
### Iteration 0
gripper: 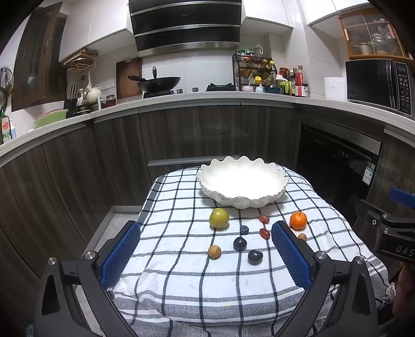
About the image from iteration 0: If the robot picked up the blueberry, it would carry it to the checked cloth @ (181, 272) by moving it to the left in the frame.

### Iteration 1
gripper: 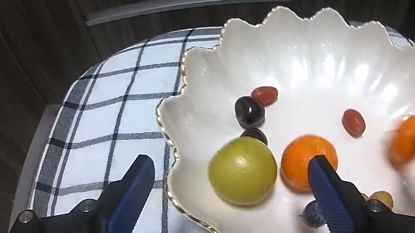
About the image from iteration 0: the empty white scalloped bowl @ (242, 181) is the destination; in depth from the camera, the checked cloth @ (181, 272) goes farther
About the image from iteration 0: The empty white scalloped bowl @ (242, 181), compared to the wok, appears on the right side in the image.
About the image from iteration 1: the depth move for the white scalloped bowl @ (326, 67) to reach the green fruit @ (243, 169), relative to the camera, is closer
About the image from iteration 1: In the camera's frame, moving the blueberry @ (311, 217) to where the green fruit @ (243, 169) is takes 5.1 centimetres to the left, 4.1 centimetres up and 0.3 centimetres back.
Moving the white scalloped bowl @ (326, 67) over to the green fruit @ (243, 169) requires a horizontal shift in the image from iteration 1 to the left.
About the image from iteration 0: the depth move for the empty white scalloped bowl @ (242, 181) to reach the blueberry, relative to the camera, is closer
